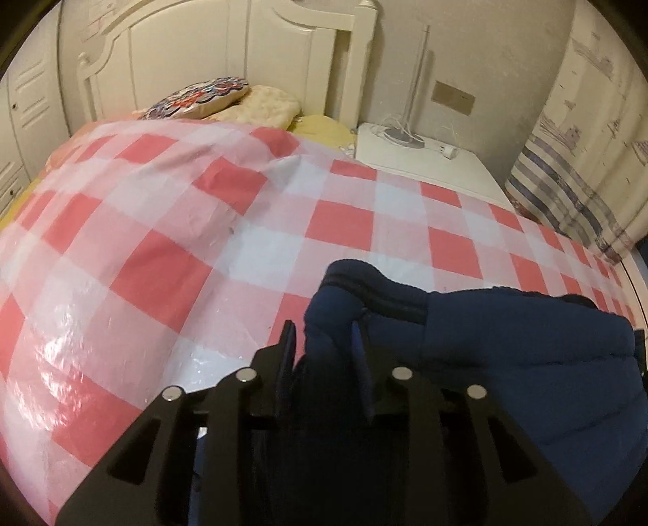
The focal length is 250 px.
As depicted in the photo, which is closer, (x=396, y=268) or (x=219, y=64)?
(x=396, y=268)

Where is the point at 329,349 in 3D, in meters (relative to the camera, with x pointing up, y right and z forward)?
(-0.042, 0.003, 0.119)

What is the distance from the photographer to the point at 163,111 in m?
0.503

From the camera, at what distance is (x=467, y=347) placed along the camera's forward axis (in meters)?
0.125

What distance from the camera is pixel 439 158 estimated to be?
0.717 metres

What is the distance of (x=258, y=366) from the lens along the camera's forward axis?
0.281 ft

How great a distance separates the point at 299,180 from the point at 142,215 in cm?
16.3

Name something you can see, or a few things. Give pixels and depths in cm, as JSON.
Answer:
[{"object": "checked bedcover", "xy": [170, 227], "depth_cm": 15.8}]

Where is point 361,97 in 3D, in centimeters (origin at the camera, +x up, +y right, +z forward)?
(61.8, 14.2, 75.4)

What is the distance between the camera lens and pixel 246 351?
0.470 ft

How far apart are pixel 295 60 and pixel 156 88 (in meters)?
0.661

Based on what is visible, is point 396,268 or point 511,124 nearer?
point 396,268

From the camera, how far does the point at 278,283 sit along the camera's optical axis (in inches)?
6.98

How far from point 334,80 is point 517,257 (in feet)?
2.788

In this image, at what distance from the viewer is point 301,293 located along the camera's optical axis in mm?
174

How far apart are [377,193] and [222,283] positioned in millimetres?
186

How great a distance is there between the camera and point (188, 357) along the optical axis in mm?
131

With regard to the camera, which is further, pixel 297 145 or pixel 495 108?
pixel 495 108
